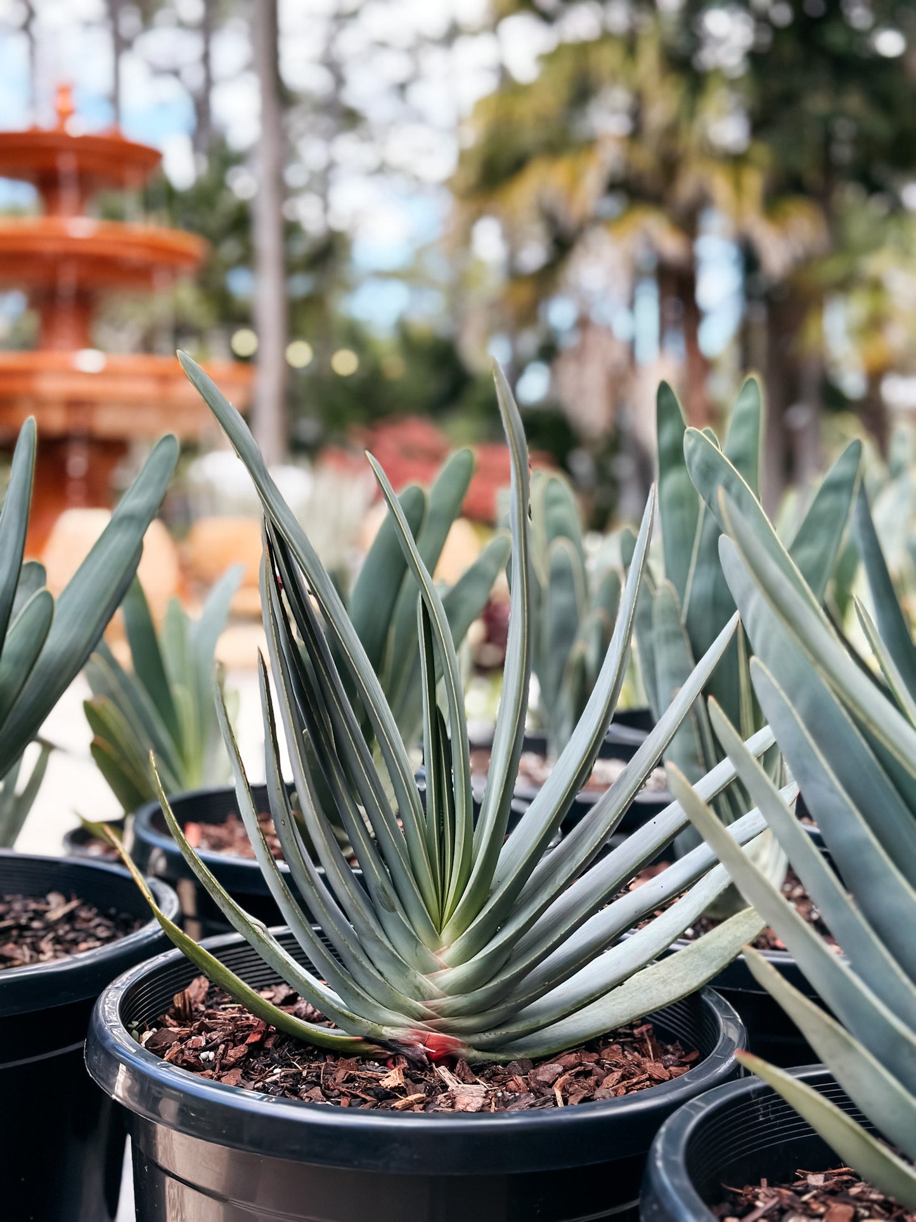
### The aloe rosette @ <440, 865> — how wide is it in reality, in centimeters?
29.9 centimeters

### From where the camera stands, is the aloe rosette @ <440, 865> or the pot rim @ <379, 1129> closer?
the pot rim

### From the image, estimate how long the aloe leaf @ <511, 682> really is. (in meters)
0.269 meters

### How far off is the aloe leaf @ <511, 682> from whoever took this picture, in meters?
0.889 meters

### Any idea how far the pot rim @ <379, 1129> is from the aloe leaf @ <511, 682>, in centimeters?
21.7 centimeters

